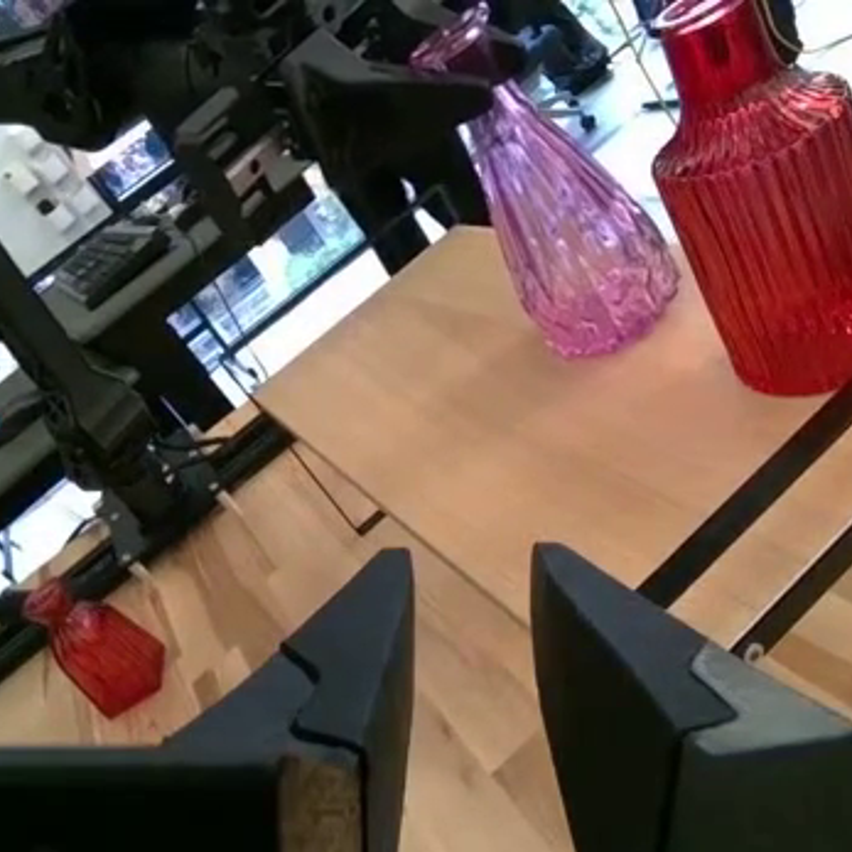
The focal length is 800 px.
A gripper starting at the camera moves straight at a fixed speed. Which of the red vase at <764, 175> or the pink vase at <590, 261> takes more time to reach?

the pink vase

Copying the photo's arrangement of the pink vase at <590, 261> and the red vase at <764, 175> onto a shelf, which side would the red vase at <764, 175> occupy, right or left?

right

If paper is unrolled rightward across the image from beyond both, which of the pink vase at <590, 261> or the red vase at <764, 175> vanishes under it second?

the red vase

